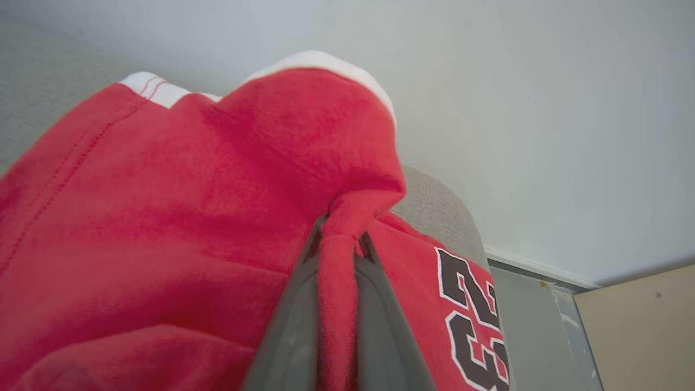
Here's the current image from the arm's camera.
Would you say the spot at [546, 120] or the spot at [485, 16] is farther from the camera?
spot at [546, 120]

Depth reading at the spot at [544, 184]? [inches]
17.1

Estimate depth: the spot at [511, 202]. [inches]
18.8

At what distance from the camera does the spot at [470, 145] appear? [inches]
15.5

Which one is deeper in the image, the spot at [524, 219] or the spot at [629, 55]?
spot at [524, 219]

Calculate the distance from the spot at [629, 55] to the spot at [485, 16]. [inches]
6.7

